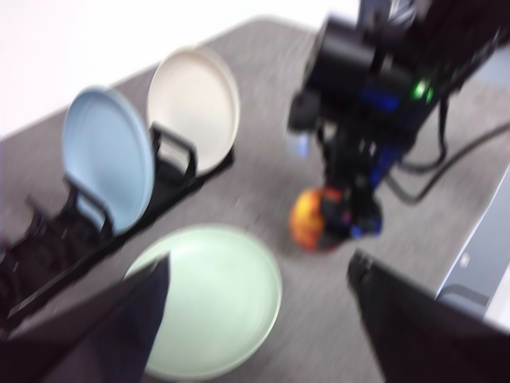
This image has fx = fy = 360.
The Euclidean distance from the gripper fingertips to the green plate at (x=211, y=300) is 35.4 centimeters.
